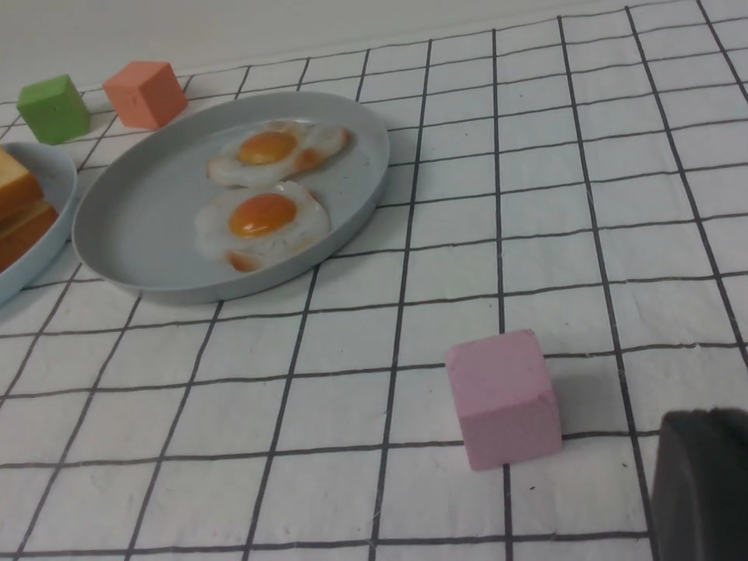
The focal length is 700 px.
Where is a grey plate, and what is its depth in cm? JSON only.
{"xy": [146, 199], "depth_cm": 44.2}
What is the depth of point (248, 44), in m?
0.570
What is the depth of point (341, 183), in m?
0.420
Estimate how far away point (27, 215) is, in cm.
42.1
